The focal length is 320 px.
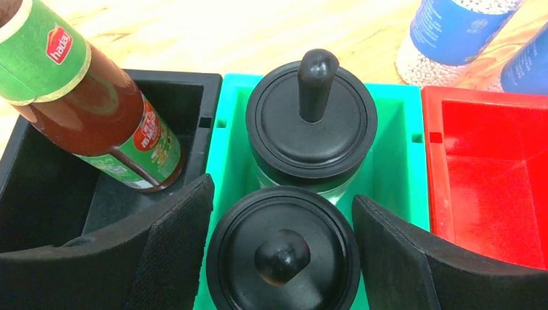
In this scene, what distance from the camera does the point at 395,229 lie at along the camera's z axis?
9.9 cm

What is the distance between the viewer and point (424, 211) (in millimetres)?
160

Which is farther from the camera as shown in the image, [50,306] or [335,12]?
[335,12]

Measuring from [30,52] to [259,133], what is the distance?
0.09 metres

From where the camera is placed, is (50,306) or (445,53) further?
(445,53)

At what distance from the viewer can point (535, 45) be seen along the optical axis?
19.5 centimetres

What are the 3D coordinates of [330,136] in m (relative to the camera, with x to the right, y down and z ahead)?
(0.025, -0.008, 0.140)

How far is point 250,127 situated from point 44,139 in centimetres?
14.6

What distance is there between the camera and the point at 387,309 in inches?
3.94

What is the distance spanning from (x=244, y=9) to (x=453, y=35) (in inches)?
7.77

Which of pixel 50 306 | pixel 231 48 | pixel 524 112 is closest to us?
pixel 50 306

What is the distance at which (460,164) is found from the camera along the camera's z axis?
0.24 m

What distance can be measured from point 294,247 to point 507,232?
208 millimetres

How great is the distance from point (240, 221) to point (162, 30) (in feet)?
0.86

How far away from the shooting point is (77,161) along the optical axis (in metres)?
0.23

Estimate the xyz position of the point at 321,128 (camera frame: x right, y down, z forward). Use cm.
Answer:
(2.1, -1.2, 14.1)

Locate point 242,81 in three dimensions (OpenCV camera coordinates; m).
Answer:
(-0.019, -0.045, 0.193)

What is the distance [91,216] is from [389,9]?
1.072ft

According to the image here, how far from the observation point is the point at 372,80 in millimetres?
281

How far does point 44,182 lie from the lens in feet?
0.67

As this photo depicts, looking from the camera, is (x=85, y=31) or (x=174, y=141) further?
(x=85, y=31)

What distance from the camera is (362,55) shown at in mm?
291

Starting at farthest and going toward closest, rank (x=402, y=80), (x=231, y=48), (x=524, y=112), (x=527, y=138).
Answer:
(x=231, y=48)
(x=402, y=80)
(x=527, y=138)
(x=524, y=112)
